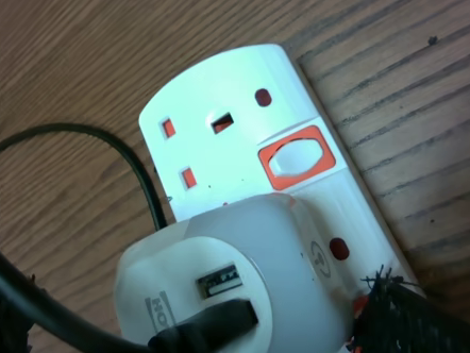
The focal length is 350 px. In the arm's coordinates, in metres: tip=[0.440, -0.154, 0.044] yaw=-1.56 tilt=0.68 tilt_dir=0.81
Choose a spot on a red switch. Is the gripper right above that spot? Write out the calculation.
Red switch: pixel (362, 304)
Going straight down, the gripper lands at: (201, 295)
Offset right in the image: about 0.038 m
Offset up in the image: about -0.005 m
Image right, in the arm's axes = (cos(yaw), sin(yaw)) = (cos(-1.56), sin(-1.56)) = (0.011, -1.000)
Image up, in the arm's axes = (-sin(yaw), cos(yaw)) = (1.000, 0.011)
Move = offset right * image right + offset up * image up = 0.038 * (0.011, -1.000) + (-0.005) * (1.000, 0.011) = (-0.005, -0.038) m
Goal = tip + move = (0.440, -0.154) + (-0.005, -0.038) = (0.435, -0.192) m
Length of the move = sqrt((-0.005)^2 + (-0.038)^2) = 0.038 m
Lined up (within 0.02 m)? 0.038 >= 0.02, so no
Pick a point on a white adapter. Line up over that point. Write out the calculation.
White adapter: pixel (216, 271)
Going straight down, the gripper lands at: (201, 295)
Offset right in the image: about 0.007 m
Offset up in the image: about 0.008 m
Image right, in the arm's axes = (cos(yaw), sin(yaw)) = (cos(-1.56), sin(-1.56)) = (0.011, -1.000)
Image up, in the arm's axes = (-sin(yaw), cos(yaw)) = (1.000, 0.011)
Move = offset right * image right + offset up * image up = 0.007 * (0.011, -1.000) + 0.008 * (1.000, 0.011) = (0.008, -0.007) m
Goal = tip + move = (0.440, -0.154) + (0.008, -0.007) = (0.448, -0.161) m
Length of the move = sqrt(0.008^2 + (-0.007)^2) = 0.011 m
Lined up before moving (within 0.02 m)? 0.011 < 0.02, so yes
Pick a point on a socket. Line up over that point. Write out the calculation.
Socket: pixel (231, 105)
Going straight down, the gripper lands at: (201, 295)
Offset right in the image: about -0.005 m (as if seen from straight overhead; perspective puts the point's pixel right of the landing spot)
Offset up in the image: about 0.058 m
Image right, in the arm's axes = (cos(yaw), sin(yaw)) = (cos(-1.56), sin(-1.56)) = (0.011, -1.000)
Image up, in the arm's axes = (-sin(yaw), cos(yaw)) = (1.000, 0.011)
Move = offset right * image right + offset up * image up = -0.005 * (0.011, -1.000) + 0.058 * (1.000, 0.011) = (0.058, 0.006) m
Goal = tip + move = (0.440, -0.154) + (0.058, 0.006) = (0.498, -0.148) m
Length of the move = sqrt(0.058^2 + 0.006^2) = 0.058 m
Lined up before moving (within 0.02 m)? 0.058 >= 0.02, so no
